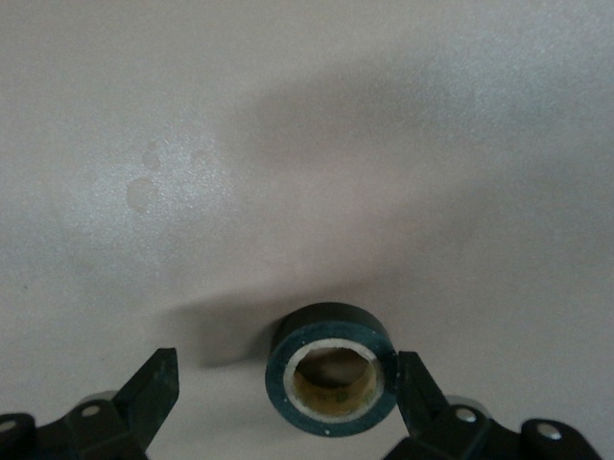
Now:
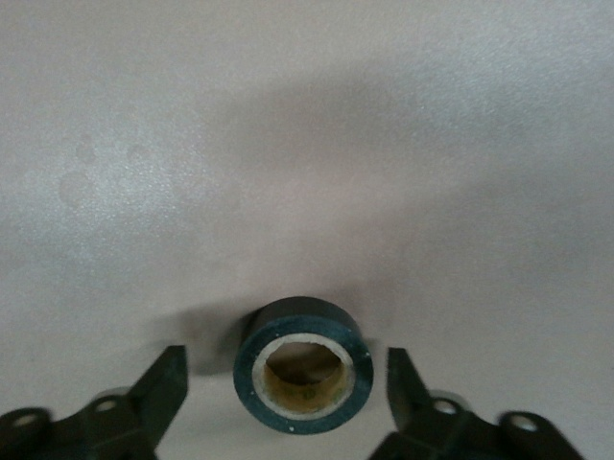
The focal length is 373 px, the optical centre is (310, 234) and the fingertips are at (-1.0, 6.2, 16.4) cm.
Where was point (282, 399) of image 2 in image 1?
[315, 403]
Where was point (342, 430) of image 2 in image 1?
[377, 431]
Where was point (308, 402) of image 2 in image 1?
[341, 405]
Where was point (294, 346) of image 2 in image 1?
[321, 351]
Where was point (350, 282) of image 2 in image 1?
[374, 279]
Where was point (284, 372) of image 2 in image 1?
[315, 376]
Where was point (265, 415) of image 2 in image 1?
[300, 420]
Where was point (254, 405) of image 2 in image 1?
[288, 412]
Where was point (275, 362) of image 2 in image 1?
[306, 367]
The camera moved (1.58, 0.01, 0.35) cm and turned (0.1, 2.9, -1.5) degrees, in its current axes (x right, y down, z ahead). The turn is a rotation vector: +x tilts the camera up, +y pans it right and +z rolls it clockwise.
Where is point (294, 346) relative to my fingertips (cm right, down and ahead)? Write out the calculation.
Match in image 1: (321, 351)
Lens distortion: small
Without the rotation = (321, 351) rotated by (-0.1, -2.9, 1.5) degrees = (299, 352)
Parallax in y = 352 - 346 = 6 px, too small to triangulate
Estimated depth: about 15.6 cm
Right of the camera = (x - centre x) * depth / focal length = (294 - 310) * 15.6 / 373 = -0.7 cm
Down from the camera = (y - centre y) * depth / focal length = (346 - 234) * 15.6 / 373 = 4.7 cm
From the fingertips = (right, down, depth) - fingertips = (-0.7, 4.7, 15.6) - (-1.0, 6.2, 16.4) = (0.3, -1.5, -0.8) cm
Between the fingers? maybe
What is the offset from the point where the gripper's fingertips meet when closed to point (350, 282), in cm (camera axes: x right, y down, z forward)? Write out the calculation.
Match in image 1: (374, 279)
Lens distortion: small
Without the rotation = (374, 279) rotated by (-0.1, -2.9, 1.5) degrees = (354, 281)
Parallax in x = 354 - 350 = 4 px, too small to triangulate
Estimated depth: about 15.2 cm
Right of the camera = (x - centre x) * depth / focal length = (350 - 310) * 15.2 / 373 = 1.6 cm
Down from the camera = (y - centre y) * depth / focal length = (282 - 234) * 15.2 / 373 = 2.0 cm
From the fingertips = (right, down, depth) - fingertips = (1.6, 2.0, 15.2) - (-1.0, 6.2, 16.4) = (2.6, -4.2, -1.2) cm
Between the fingers? no
